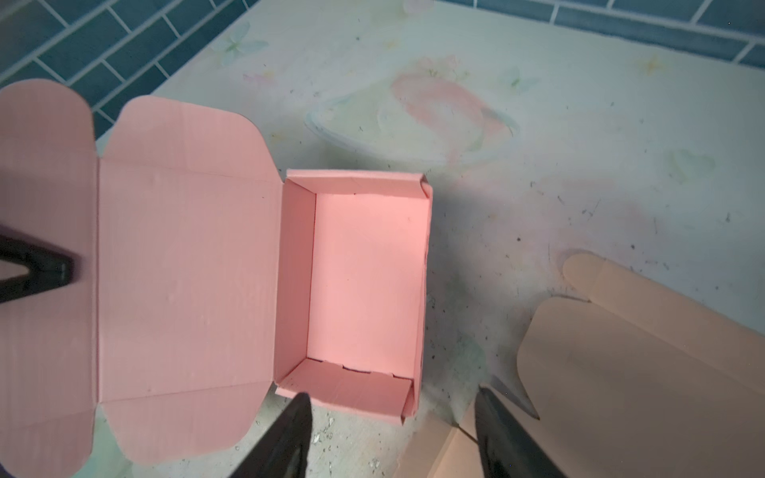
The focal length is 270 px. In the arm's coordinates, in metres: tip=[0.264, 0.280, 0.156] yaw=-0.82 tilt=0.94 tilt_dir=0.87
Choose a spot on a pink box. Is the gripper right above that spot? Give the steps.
Pink box: pixel (248, 281)
Spot straight below the gripper: (411, 400)
Gap right in the picture ≈ -0.108 m
Gap up in the picture ≈ 0.071 m
Picture right, in the arm's axes = (cos(yaw), sin(yaw)) = (cos(-0.82), sin(-0.82)) = (0.682, -0.731)
Picture up, in the arm's axes = (-sin(yaw), cos(yaw)) = (0.731, 0.682)
Move = gap right · picture right + gap up · picture up = -0.108 · (0.682, -0.731) + 0.071 · (0.731, 0.682) = (-0.022, 0.127) m
New position = tip + move = (0.264, 0.280) + (-0.022, 0.127) = (0.242, 0.407) m
Distance to move = √((-0.022)² + 0.127²) = 0.129 m
Lined up (within 0.02 m)? 0.129 ≥ 0.02, so no
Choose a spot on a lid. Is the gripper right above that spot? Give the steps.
Lid: pixel (189, 183)
Spot straight below the gripper: (411, 400)
Gap right in the picture ≈ -0.129 m
Gap up in the picture ≈ 0.118 m
Picture right, in the arm's axes = (cos(yaw), sin(yaw)) = (cos(-0.82), sin(-0.82)) = (0.682, -0.731)
Picture up, in the arm's axes = (-sin(yaw), cos(yaw)) = (0.731, 0.682)
Move = gap right · picture right + gap up · picture up = -0.129 · (0.682, -0.731) + 0.118 · (0.731, 0.682) = (-0.002, 0.175) m
New position = tip + move = (0.264, 0.280) + (-0.002, 0.175) = (0.262, 0.455) m
Distance to move = √((-0.002)² + 0.175²) = 0.175 m
Lined up (within 0.02 m)? 0.175 ≥ 0.02, so no
